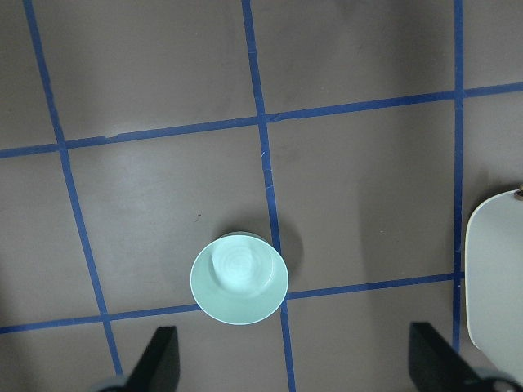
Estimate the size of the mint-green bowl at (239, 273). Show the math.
Physical span ≈ 11.7 cm
Edges: (206, 247), (272, 313)
Span in the image = sqrt((272 - 206)^2 + (313 - 247)^2) = 93 px
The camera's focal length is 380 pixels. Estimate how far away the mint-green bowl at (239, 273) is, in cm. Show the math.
Depth = focal length * physical span / span in the image = 380 * 11.7 / 93 = 47.8 cm
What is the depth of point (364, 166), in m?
0.471
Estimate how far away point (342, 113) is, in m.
0.454
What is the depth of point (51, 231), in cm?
48.5
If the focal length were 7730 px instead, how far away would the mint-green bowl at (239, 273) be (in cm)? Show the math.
Depth = focal length * physical span / span in the image = 7730 * 11.7 / 93 = 972.5 cm
